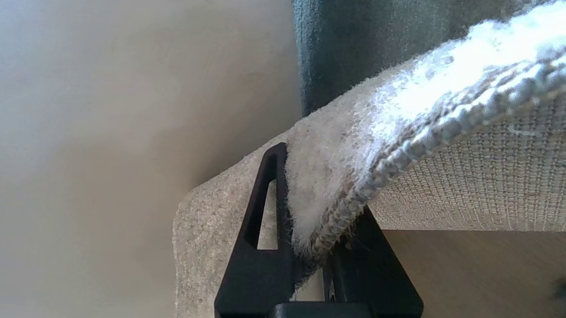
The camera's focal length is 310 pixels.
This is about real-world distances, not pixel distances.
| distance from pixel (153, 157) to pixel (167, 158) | 1 cm. |
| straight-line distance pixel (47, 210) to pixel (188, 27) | 15 cm. |
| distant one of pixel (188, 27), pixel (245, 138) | Pixel (245, 138). |
